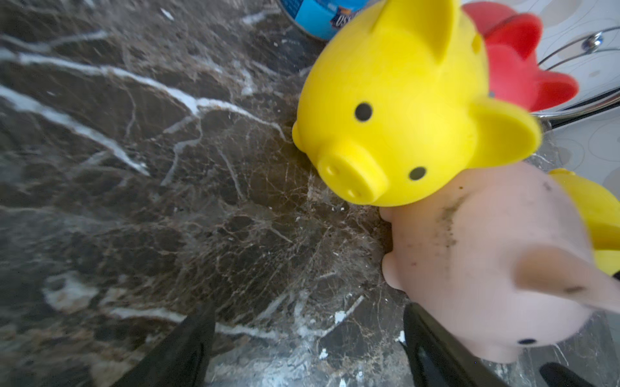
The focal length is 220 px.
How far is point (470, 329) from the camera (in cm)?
11.8
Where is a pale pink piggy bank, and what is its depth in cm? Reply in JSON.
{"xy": [489, 258], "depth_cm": 10.9}
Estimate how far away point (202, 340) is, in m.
0.09
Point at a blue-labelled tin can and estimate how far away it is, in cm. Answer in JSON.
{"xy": [319, 16], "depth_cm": 17.8}
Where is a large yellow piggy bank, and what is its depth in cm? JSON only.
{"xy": [401, 120], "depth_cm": 8.9}
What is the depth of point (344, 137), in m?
0.10
